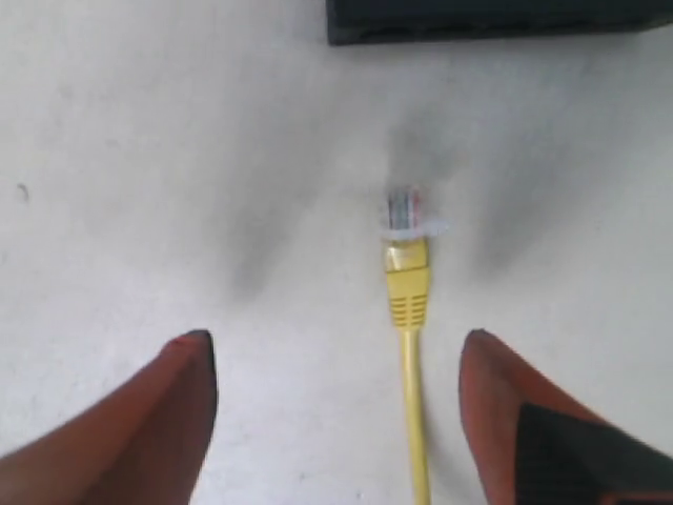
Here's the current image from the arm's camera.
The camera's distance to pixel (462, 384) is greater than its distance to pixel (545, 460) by 0.041 m.
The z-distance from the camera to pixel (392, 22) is 0.107 m.
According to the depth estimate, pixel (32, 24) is 0.123 m from the camera.
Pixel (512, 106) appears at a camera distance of 0.136 m.
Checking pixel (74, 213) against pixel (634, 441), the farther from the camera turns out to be pixel (74, 213).
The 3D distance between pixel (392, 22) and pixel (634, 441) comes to 0.086 m.
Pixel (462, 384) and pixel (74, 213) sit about 0.104 m from each other.
